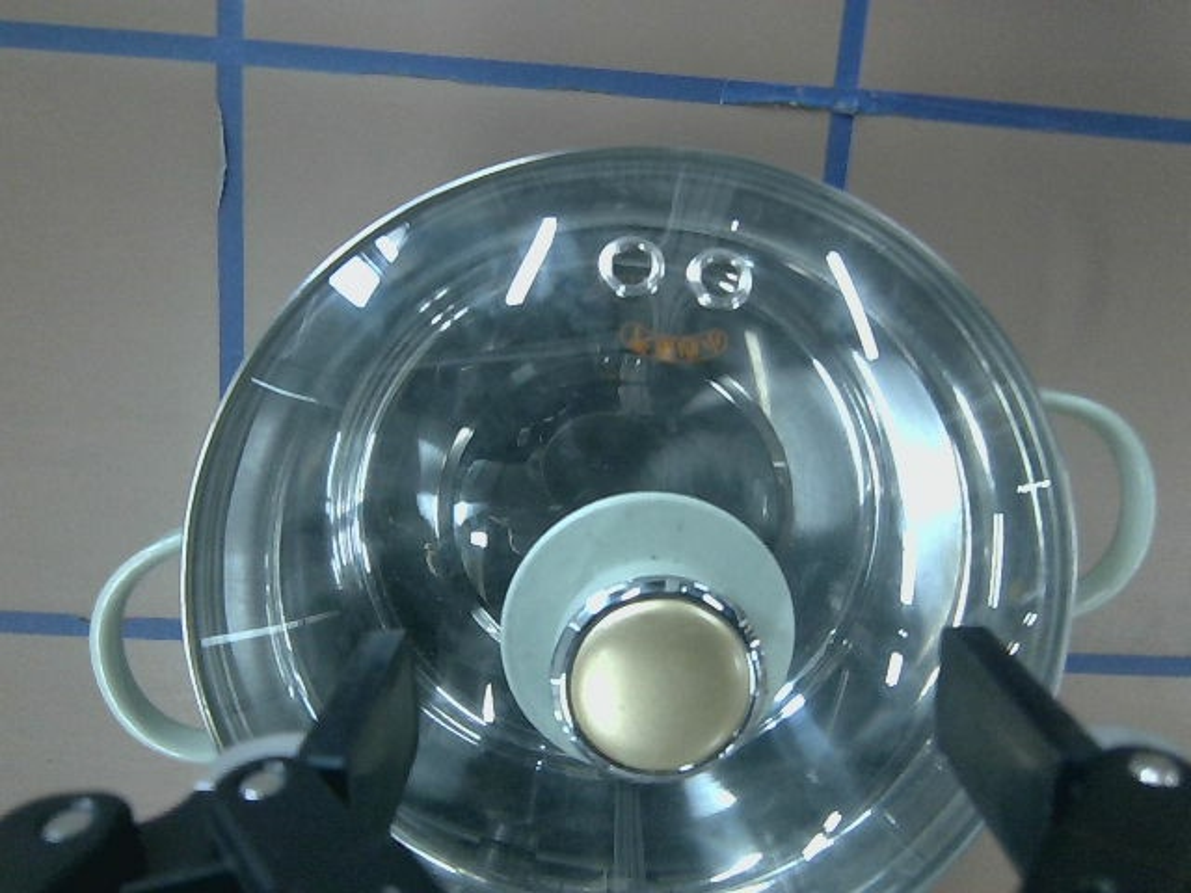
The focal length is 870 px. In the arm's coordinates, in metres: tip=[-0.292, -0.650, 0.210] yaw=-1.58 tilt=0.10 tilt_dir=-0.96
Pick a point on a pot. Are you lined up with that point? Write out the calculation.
Pot: pixel (676, 557)
Spot straight below the gripper: (662, 621)
Gap right in the image ≈ 0.004 m
Gap up in the image ≈ 0.009 m
Image right, in the arm's axes = (cos(yaw), sin(yaw)) = (cos(-1.58), sin(-1.58)) = (-0.009, -1.000)
Image up, in the arm's axes = (-sin(yaw), cos(yaw)) = (1.000, -0.009)
Move = gap right * image right + gap up * image up = 0.004 * (-0.009, -1.000) + 0.009 * (1.000, -0.009) = (0.009, -0.004) m
Target = tip + move = (-0.292, -0.650) + (0.009, -0.004) = (-0.283, -0.654) m
Length of the move = sqrt(0.009^2 + (-0.004)^2) = 0.010 m
Lined up (within 0.02 m)? 0.010 < 0.02, so yes
